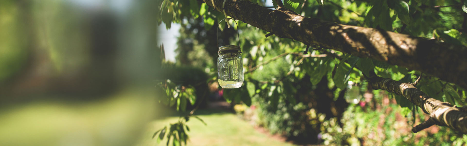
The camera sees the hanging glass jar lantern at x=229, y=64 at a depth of 82 cm.
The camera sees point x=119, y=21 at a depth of 46 cm.
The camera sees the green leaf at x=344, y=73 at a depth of 85 cm.
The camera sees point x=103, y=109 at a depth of 42 cm.
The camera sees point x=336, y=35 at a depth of 47 cm.
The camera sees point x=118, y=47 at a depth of 45 cm.
